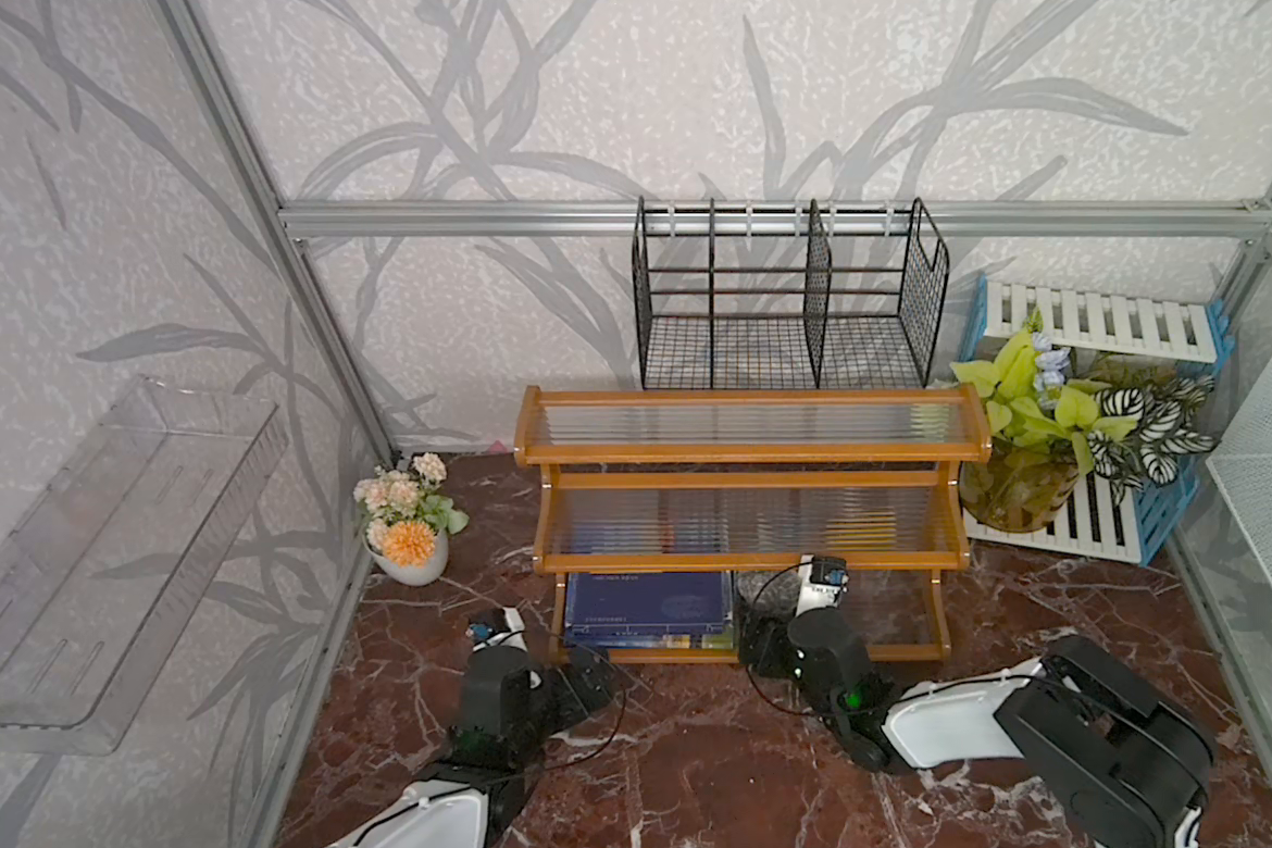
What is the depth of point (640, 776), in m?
0.91
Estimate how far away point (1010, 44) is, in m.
0.84
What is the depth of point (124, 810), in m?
0.75
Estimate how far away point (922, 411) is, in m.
0.98
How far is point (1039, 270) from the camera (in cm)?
104.7
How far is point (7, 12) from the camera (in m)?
0.63
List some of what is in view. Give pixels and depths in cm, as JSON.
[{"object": "flower pot with orange flowers", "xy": [408, 526], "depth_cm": 99.7}, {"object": "variegated dark leaf plant", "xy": [1161, 402], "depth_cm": 91.3}, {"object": "black wire rack", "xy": [730, 294], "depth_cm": 107.1}, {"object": "green potted plant", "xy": [1027, 472], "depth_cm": 107.3}, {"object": "white slatted crate blue frame", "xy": [1099, 333], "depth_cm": 98.7}]
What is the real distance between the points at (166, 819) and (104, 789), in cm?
9.2
